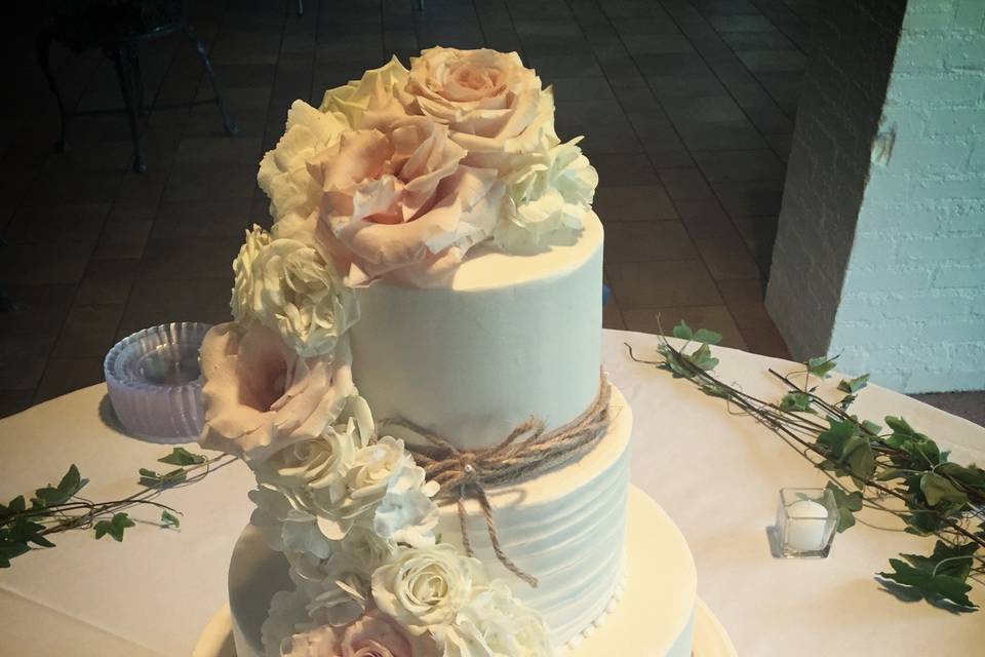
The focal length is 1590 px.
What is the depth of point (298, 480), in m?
0.947
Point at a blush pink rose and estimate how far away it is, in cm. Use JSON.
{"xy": [402, 202], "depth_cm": 94.7}
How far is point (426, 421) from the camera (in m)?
1.010
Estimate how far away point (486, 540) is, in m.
1.021
